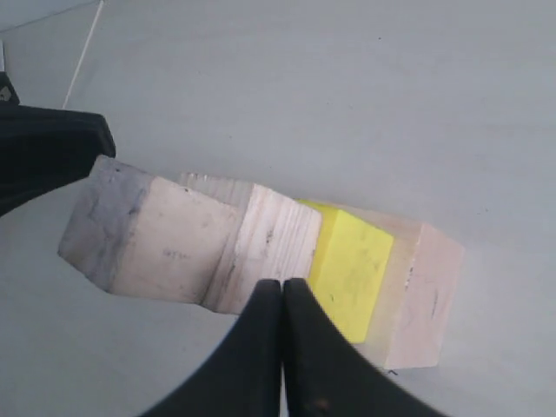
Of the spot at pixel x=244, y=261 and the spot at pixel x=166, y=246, the spot at pixel x=244, y=261 is lower.
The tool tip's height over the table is 19.9cm.
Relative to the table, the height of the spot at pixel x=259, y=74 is 0.0cm.
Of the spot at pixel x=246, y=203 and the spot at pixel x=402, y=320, the spot at pixel x=402, y=320 is lower.
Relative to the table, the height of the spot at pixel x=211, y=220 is 19.6cm.
